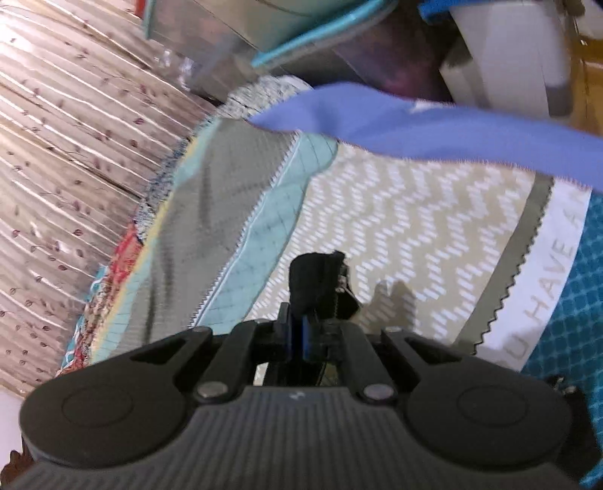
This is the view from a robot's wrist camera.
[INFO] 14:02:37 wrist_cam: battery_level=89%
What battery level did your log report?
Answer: It reported 89%.
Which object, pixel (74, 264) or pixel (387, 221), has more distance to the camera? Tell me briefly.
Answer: Probably pixel (74, 264).
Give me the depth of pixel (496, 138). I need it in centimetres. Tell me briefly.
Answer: I'd estimate 22.9 cm.
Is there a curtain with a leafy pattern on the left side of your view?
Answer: Yes, there is.
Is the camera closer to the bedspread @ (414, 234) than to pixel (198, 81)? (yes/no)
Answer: yes
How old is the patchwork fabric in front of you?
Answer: I can't tell its age from this photo.
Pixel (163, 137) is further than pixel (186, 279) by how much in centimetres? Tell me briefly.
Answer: Around 50.1 cm deeper.
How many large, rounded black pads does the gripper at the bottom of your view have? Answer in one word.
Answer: Two
